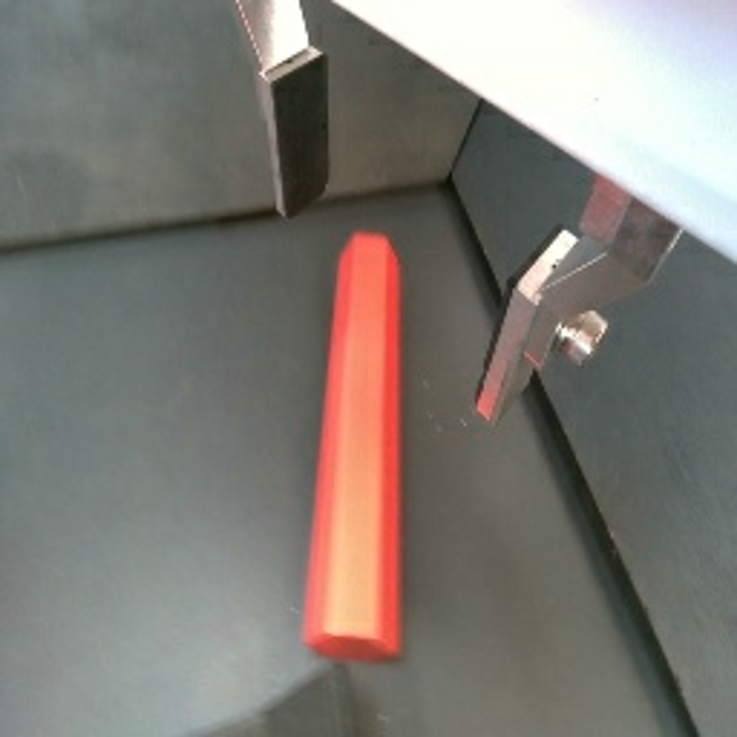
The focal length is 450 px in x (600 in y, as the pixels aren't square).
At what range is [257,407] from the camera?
0.22 metres

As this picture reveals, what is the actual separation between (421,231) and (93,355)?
19.4 cm

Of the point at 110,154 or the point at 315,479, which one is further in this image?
the point at 110,154

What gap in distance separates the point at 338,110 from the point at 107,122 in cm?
13.2

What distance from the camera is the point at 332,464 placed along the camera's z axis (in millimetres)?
181

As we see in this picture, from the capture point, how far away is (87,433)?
0.688 ft

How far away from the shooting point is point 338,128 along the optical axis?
277 mm

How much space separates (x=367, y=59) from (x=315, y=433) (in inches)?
6.96

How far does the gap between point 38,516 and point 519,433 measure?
0.719ft

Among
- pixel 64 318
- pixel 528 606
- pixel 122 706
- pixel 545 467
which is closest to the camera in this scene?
pixel 122 706

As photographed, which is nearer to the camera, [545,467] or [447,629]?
[447,629]

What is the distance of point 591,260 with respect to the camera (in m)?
0.10

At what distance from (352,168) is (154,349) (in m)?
0.14

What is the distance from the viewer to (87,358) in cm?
22.9

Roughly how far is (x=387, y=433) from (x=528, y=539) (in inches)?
2.87

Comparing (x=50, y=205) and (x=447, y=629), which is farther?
(x=50, y=205)

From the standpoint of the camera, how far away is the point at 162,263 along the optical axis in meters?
0.26

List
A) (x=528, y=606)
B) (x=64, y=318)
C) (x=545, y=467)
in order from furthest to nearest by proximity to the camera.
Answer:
(x=64, y=318) → (x=545, y=467) → (x=528, y=606)

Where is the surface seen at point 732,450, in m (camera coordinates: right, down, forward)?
(0.141, 0.022, 0.168)

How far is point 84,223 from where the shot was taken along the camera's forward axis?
258mm

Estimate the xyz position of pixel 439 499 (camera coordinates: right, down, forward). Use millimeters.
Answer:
(36, 43, 204)

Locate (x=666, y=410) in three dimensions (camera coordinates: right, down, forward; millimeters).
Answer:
(127, 12, 185)

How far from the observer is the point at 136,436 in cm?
21.0
